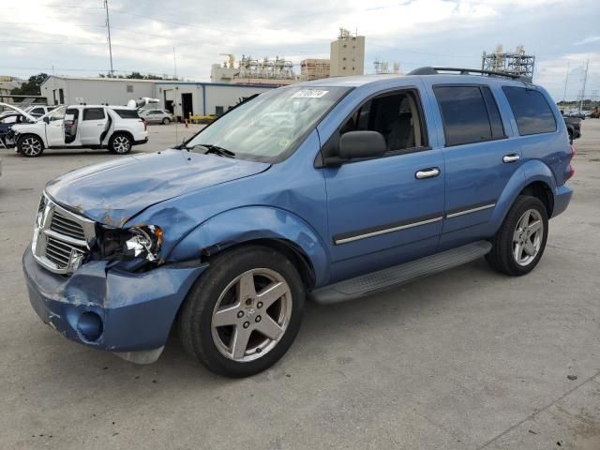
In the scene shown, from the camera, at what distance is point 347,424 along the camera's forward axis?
2600mm

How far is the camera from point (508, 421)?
2.63m

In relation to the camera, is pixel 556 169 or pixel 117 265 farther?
pixel 556 169

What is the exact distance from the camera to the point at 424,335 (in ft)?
12.0

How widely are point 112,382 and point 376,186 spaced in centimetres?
208

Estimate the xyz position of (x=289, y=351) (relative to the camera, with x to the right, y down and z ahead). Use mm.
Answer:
(-73, 850, 3373)

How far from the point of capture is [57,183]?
3346mm

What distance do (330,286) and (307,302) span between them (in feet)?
2.59

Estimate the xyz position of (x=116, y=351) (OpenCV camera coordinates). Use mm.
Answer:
(-960, 660, 2619)

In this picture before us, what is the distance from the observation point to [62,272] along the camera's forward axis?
283 cm

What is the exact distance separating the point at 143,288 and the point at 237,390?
0.85 meters

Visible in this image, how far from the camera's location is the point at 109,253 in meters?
2.69

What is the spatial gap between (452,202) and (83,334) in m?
2.76

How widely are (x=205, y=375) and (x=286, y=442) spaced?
2.62 ft

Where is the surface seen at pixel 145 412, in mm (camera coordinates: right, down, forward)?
(-833, 1011, 2703)

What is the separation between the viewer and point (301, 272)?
3.30 meters

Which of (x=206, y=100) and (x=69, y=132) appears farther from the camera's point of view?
(x=206, y=100)

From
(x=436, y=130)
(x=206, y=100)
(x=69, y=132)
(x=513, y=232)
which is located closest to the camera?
(x=436, y=130)

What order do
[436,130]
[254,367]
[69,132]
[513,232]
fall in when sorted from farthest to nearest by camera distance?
1. [69,132]
2. [513,232]
3. [436,130]
4. [254,367]

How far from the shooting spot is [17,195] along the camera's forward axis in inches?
353

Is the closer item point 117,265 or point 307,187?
point 117,265

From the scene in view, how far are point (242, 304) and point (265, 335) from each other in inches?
11.8

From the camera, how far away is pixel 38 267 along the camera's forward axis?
305cm
